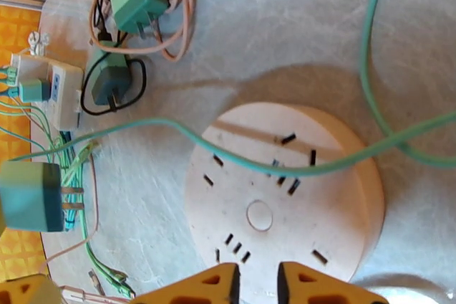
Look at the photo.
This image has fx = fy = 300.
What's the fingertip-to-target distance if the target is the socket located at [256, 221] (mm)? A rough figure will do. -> 40 mm.
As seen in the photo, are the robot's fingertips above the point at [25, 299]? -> Yes.
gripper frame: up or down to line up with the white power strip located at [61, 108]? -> Down.
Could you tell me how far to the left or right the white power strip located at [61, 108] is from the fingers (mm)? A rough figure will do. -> Left: 238 mm.
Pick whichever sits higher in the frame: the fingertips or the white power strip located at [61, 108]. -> The white power strip located at [61, 108].
